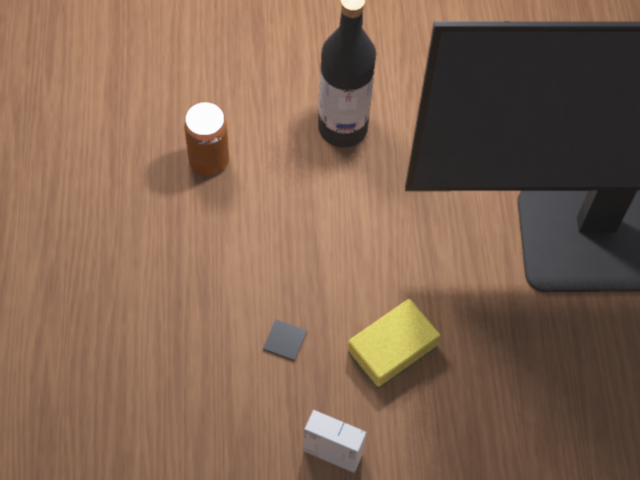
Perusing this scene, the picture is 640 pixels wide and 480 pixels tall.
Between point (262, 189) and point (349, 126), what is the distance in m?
0.16

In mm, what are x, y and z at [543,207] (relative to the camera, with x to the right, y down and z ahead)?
(325, -47, 1822)

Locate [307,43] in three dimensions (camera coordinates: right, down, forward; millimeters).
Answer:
(-20, -307, 1958)

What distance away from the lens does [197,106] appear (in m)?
1.76

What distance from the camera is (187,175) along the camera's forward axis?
1.84 metres

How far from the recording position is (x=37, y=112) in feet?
6.19

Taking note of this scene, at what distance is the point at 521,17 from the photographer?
1993mm

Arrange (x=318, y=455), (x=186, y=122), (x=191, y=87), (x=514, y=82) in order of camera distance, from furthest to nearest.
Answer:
1. (x=191, y=87)
2. (x=186, y=122)
3. (x=318, y=455)
4. (x=514, y=82)

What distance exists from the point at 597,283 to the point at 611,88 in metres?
0.39

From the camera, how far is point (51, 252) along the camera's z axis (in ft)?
5.84

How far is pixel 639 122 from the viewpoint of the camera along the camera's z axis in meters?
1.53

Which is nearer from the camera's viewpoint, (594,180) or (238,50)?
(594,180)

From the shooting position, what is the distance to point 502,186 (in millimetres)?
1662

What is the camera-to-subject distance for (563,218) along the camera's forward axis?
1.81 m

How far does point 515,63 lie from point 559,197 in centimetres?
45.8

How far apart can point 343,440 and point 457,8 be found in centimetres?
77.7

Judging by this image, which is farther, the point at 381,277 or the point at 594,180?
the point at 381,277
